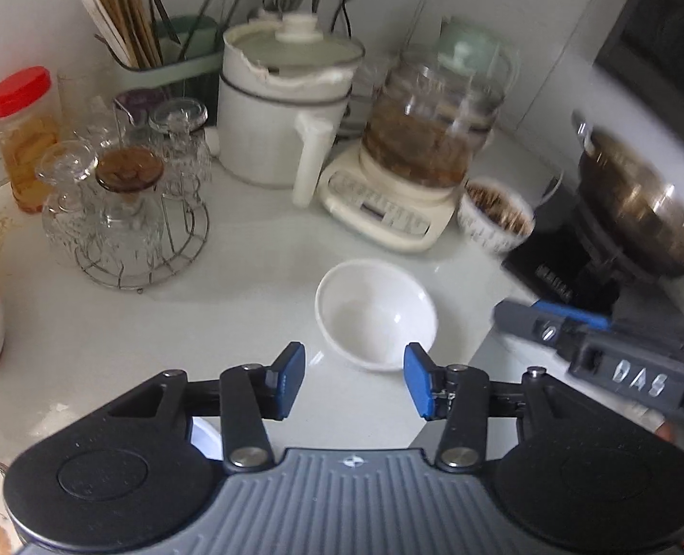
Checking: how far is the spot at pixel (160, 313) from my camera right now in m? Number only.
0.331
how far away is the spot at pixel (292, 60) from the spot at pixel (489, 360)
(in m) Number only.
0.410
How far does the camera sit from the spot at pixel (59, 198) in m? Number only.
0.257
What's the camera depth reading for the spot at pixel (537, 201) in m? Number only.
0.651
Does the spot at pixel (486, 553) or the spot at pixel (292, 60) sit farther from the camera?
spot at pixel (292, 60)
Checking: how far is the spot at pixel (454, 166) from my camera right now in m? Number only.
0.446
